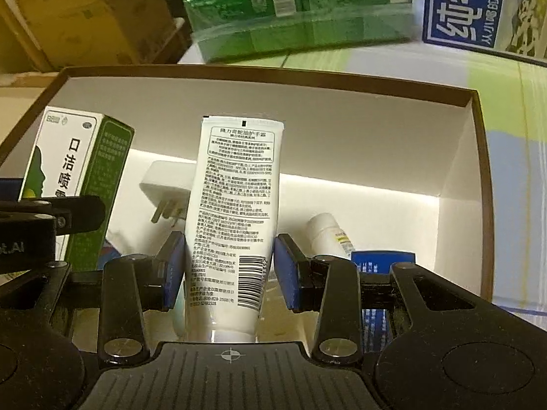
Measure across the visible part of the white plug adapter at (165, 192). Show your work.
Actual span ≈ 4.8 cm
Edges: (165, 218), (167, 161)
Span in pixels = √((167 − 165)² + (218 − 161)²) = 57 px
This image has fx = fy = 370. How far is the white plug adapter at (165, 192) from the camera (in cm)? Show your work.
Depth = focal length × actual span / span in pixels = 370 × 4.8 / 57 = 31.2 cm
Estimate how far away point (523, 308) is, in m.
0.191
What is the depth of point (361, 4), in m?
0.366
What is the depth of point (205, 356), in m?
0.056
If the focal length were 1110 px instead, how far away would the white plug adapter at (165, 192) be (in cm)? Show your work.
Depth = focal length × actual span / span in pixels = 1110 × 4.8 / 57 = 93.5 cm
